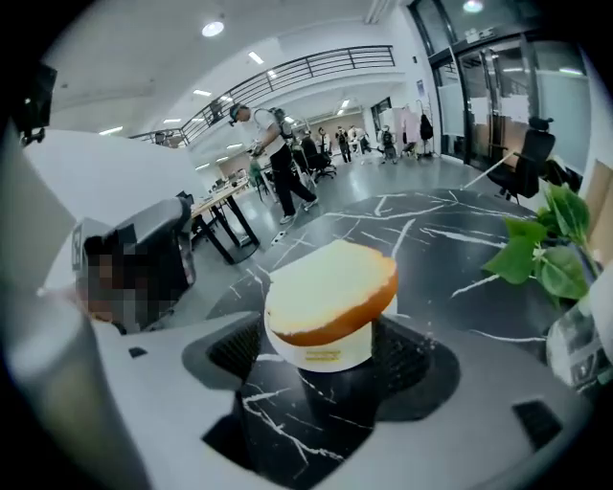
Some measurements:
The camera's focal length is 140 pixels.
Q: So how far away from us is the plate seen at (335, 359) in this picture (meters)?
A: 0.108 meters
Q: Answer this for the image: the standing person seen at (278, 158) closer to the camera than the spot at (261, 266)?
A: no
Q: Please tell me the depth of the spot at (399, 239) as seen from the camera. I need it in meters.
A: 0.211 meters
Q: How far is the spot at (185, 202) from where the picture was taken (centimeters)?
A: 11.0 centimeters
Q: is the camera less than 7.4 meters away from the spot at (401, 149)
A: yes
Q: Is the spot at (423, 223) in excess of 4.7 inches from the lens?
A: yes
